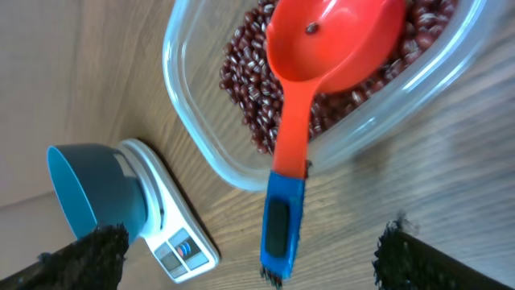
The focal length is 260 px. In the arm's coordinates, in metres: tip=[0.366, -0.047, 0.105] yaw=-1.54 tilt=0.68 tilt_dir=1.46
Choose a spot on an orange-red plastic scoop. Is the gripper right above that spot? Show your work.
Orange-red plastic scoop: pixel (324, 60)
Going straight down, the gripper lands at: (289, 210)
Offset right in the image ≈ -0.013 m, ignoring height (the point only appears right of the landing spot because of the viewpoint)
Offset up in the image ≈ 0.060 m
Image right, in the arm's axes = (cos(yaw), sin(yaw)) = (cos(-1.54), sin(-1.54)) = (0.031, -1.000)
Image up, in the arm's axes = (-sin(yaw), cos(yaw)) = (1.000, 0.031)
Move = offset right × image right + offset up × image up = -0.013 × (0.031, -1.000) + 0.060 × (1.000, 0.031) = (0.060, 0.015) m
Goal = tip + move = (0.366, -0.047) + (0.060, 0.015) = (0.426, -0.032) m
Length of the move = √(0.060² + 0.015²) = 0.062 m
Lined up (within 0.02 m)? 0.062 ≥ 0.02, so no
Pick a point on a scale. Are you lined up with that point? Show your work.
Scale: pixel (183, 250)
Going straight down, the gripper lands at: (289, 210)
Offset right in the image ≈ -0.207 m
Offset up in the image ≈ -0.189 m
Image right, in the arm's axes = (cos(yaw), sin(yaw)) = (cos(-1.54), sin(-1.54)) = (0.031, -1.000)
Image up, in the arm's axes = (-sin(yaw), cos(yaw)) = (1.000, 0.031)
Move = offset right × image right + offset up × image up = -0.207 × (0.031, -1.000) + (-0.189) × (1.000, 0.031) = (-0.195, 0.201) m
Goal = tip + move = (0.366, -0.047) + (-0.195, 0.201) = (0.171, 0.154) m
Length of the move = √((-0.195)² + 0.201²) = 0.280 m
Lined up (within 0.02 m)? 0.280 ≥ 0.02, so no
